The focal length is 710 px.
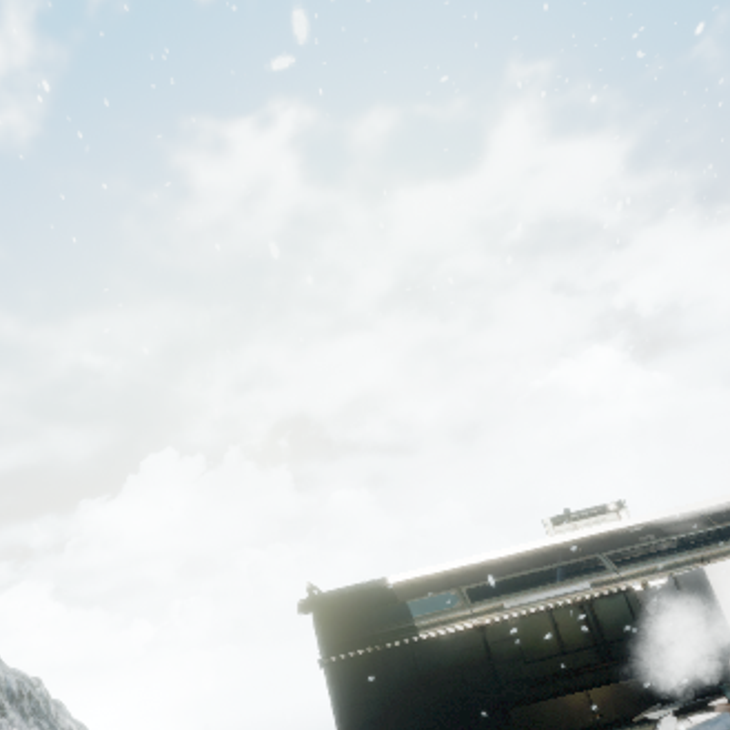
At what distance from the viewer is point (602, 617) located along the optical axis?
1616 centimetres

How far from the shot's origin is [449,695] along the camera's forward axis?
15320mm

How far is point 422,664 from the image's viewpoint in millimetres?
15563

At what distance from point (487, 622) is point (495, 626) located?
0.69ft

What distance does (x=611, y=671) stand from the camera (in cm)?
1569

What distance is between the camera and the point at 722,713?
46.8 ft

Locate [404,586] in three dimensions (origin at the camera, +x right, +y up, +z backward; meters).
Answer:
(0.97, -6.07, -18.80)

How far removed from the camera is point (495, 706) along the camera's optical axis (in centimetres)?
1527

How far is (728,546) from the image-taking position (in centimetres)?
1755

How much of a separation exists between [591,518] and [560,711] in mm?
8599

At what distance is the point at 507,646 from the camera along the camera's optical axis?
15806 mm

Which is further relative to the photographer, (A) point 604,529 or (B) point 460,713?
(A) point 604,529

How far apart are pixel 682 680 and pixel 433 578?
6.08m

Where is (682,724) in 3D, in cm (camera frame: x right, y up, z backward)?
(617, -722, -1431)

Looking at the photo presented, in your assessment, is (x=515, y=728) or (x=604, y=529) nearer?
(x=515, y=728)

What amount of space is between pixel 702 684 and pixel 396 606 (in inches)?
266

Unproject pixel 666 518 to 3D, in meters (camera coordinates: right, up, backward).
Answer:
(8.14, -4.38, -20.13)

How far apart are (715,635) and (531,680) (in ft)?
13.4

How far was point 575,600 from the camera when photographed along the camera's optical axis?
642 inches

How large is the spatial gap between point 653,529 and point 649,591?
331 centimetres
